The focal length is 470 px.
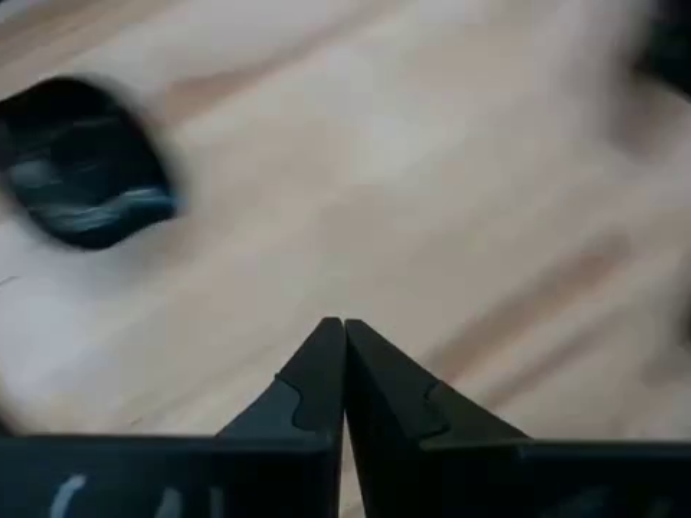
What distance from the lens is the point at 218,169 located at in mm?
275

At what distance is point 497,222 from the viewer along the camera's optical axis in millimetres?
344

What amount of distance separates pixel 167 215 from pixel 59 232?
5.6cm

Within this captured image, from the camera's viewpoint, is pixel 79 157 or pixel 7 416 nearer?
pixel 79 157

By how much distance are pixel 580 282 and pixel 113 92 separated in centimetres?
35.4

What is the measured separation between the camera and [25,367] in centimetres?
26.4

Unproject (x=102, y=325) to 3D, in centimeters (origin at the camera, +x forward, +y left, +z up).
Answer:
(27.4, 14.9, -4.1)

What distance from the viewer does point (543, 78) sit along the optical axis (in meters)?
0.330

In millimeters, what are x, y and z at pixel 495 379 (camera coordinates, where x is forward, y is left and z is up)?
(376, -117, -95)

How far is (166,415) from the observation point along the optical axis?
299 mm

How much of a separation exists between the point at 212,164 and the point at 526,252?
0.235m

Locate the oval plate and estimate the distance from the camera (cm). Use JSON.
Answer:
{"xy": [74, 182], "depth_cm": 23.0}

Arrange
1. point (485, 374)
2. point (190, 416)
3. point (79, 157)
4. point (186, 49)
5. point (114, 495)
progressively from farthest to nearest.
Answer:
point (485, 374)
point (190, 416)
point (186, 49)
point (79, 157)
point (114, 495)

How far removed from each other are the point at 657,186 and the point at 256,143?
0.313m

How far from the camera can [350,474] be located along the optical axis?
35.4cm

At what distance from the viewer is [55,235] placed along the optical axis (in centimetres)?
23.5

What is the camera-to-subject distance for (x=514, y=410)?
0.388 meters

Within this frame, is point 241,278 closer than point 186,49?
No
